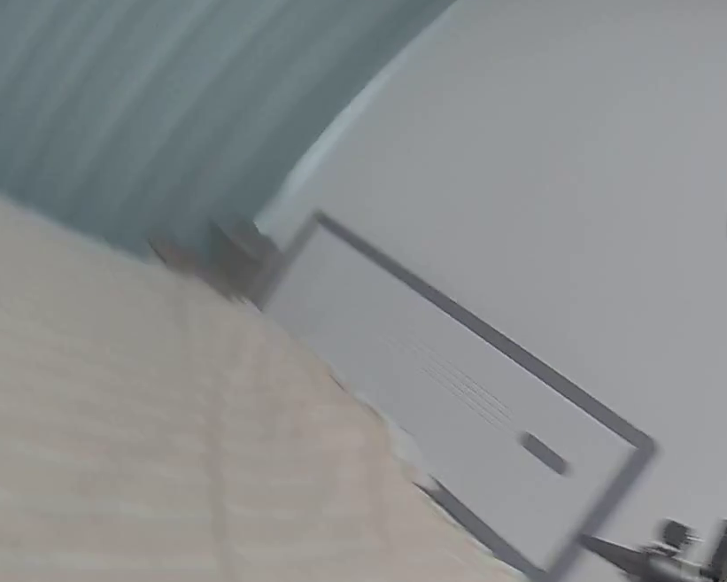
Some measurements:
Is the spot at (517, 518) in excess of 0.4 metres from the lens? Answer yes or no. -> yes
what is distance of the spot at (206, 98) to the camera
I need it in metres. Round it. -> 1.76
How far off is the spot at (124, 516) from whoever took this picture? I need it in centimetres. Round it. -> 48
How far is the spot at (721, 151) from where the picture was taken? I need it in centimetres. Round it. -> 109
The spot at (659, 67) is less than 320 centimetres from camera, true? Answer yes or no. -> yes
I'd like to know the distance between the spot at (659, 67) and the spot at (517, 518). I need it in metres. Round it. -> 1.52
